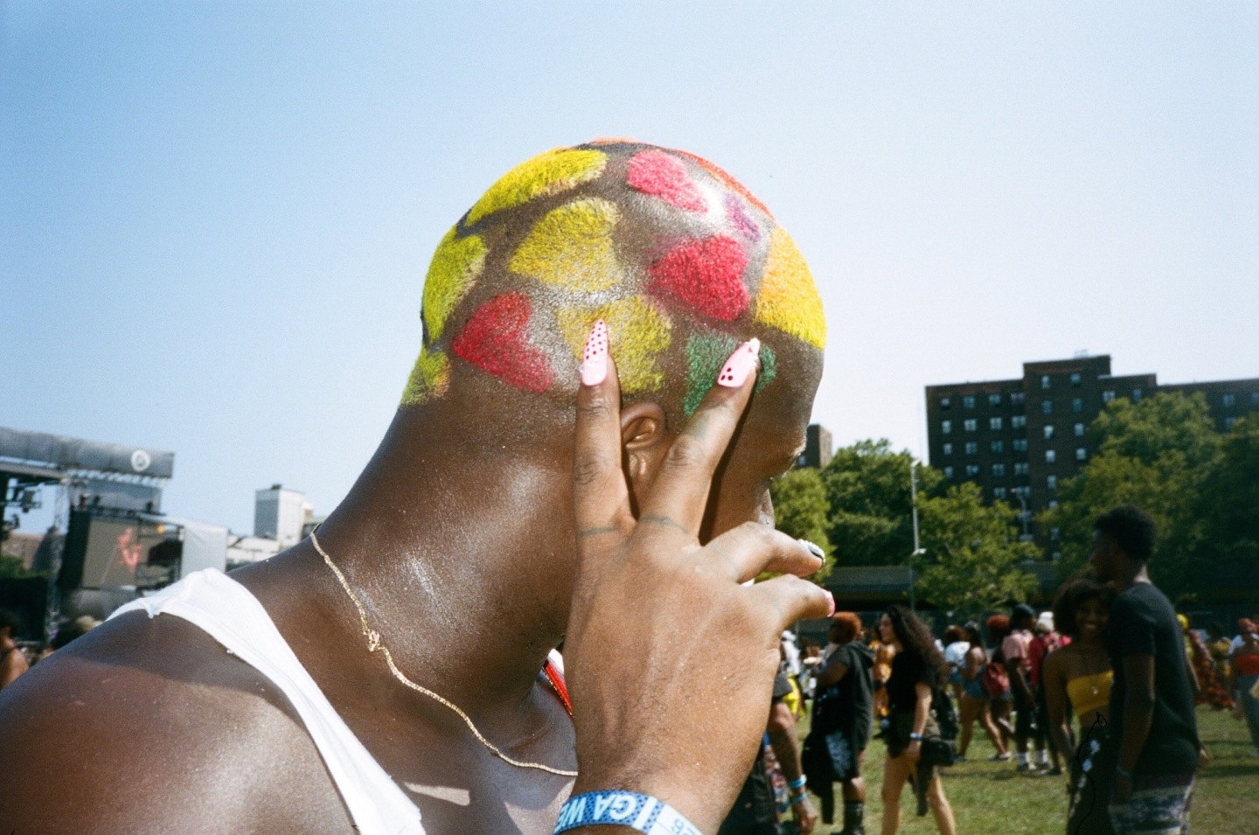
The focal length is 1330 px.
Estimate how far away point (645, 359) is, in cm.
67.9
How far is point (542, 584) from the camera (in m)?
0.679
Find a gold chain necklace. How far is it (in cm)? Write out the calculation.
Pixel: (414, 686)
Edge pixels: (311, 543), (575, 775)
Size in pixels = sqrt((575 - 311)^2 + (775 - 543)^2) = 351 px
Actual size: about 17.5 cm
Distance = focal length * actual size / size in pixels = 1330 * 17.5 / 351 = 66.3 cm
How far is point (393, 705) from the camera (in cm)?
66.2
